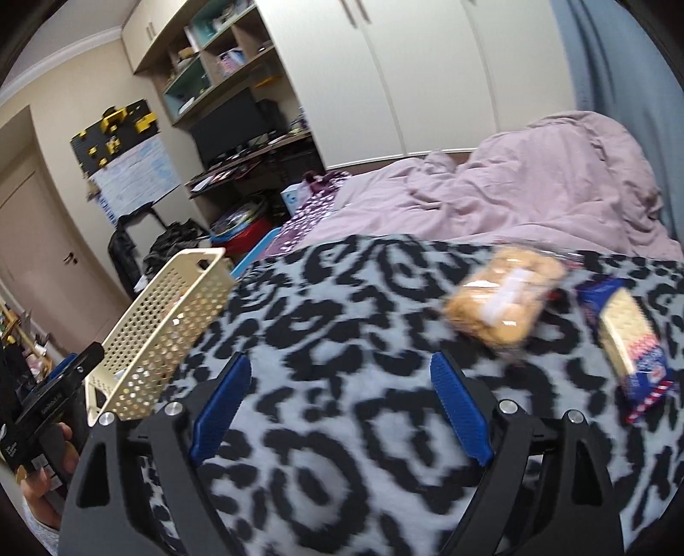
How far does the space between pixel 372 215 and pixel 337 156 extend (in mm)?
767

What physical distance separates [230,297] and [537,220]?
0.626m

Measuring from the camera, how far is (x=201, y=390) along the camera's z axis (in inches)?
3.02

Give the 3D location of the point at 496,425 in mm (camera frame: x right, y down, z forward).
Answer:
(48, 44, 62)

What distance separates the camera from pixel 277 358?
21.8 cm

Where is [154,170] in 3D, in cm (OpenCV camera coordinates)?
(-160.1, -96.2, 167.7)

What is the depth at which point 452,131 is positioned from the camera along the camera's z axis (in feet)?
3.046

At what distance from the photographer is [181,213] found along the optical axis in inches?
78.22

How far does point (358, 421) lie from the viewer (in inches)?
6.10

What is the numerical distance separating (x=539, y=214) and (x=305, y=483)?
66.7 cm

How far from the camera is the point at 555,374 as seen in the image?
0.124 metres

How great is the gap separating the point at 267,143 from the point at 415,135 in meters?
1.004

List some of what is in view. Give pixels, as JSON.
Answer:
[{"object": "blue wafer pack", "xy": [633, 347]}]

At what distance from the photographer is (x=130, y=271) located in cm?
134.5

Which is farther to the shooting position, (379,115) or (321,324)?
(379,115)

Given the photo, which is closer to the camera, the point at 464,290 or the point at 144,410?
the point at 464,290

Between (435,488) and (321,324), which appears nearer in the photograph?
(435,488)

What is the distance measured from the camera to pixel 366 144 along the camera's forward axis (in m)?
1.152
